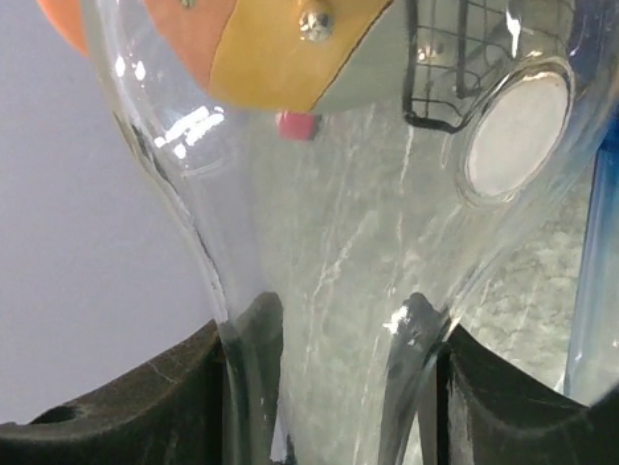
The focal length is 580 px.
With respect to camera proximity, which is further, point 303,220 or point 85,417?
point 303,220

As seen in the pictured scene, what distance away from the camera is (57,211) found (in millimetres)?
816

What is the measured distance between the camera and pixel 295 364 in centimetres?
10.4

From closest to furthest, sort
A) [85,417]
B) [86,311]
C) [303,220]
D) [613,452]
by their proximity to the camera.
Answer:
[613,452]
[85,417]
[303,220]
[86,311]

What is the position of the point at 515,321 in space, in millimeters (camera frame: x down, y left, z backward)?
(53, -123, -333)

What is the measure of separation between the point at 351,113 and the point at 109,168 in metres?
0.809

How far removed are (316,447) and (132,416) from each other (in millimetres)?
48

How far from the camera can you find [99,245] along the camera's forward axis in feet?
2.766

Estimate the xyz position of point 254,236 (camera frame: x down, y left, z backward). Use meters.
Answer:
(0.001, 0.009, -0.097)

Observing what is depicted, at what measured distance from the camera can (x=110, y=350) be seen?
863 mm

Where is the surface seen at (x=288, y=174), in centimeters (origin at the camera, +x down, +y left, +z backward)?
(-0.9, 0.3, -9.2)

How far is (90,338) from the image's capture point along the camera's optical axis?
85.1 cm

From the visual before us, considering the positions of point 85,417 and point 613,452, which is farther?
point 85,417

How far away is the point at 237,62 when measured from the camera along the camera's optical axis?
3.41 inches

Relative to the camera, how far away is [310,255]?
0.316 ft

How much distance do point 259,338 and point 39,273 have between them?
2.609 feet

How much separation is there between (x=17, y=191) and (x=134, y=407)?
31.82 inches

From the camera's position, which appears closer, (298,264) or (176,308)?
(298,264)

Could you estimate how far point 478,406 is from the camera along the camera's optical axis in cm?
7.2

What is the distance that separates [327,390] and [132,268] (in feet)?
2.637

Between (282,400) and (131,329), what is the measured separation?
81.5 centimetres

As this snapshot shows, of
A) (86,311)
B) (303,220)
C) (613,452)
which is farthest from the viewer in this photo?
(86,311)

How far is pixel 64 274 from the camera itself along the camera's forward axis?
32.61 inches
